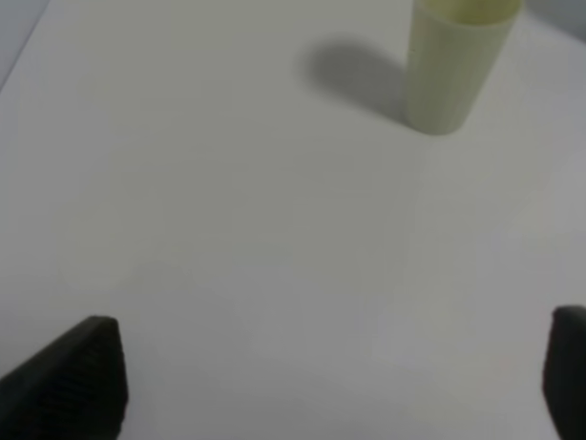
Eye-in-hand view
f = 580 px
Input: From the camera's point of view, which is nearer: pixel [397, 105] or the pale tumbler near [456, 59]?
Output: pale tumbler near [456, 59]
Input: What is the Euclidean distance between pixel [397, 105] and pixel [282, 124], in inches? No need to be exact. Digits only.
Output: 3
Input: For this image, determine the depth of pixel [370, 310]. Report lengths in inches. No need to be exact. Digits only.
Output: 13
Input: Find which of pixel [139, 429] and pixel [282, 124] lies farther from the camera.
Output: pixel [282, 124]
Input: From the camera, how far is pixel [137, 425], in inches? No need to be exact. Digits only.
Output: 11
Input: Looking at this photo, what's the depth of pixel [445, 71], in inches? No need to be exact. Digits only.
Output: 13
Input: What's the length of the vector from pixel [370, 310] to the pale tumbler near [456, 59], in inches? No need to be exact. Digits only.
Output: 6
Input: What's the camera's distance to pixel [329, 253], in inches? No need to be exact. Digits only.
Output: 14
